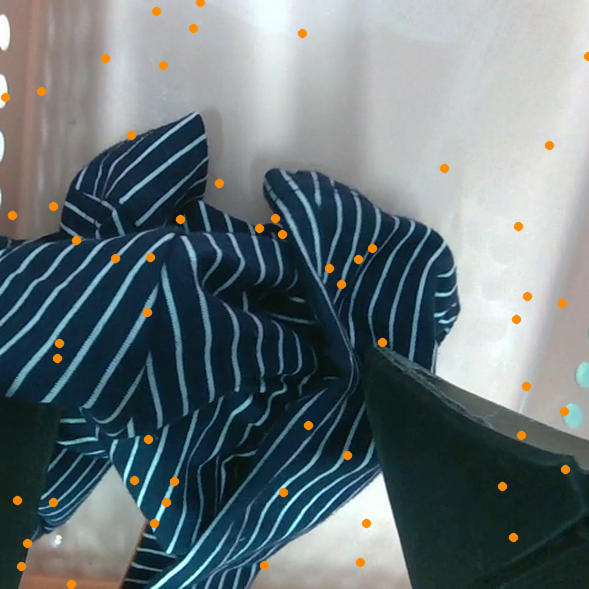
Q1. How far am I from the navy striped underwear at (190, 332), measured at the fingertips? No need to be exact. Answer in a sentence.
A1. I estimate 3 centimetres.

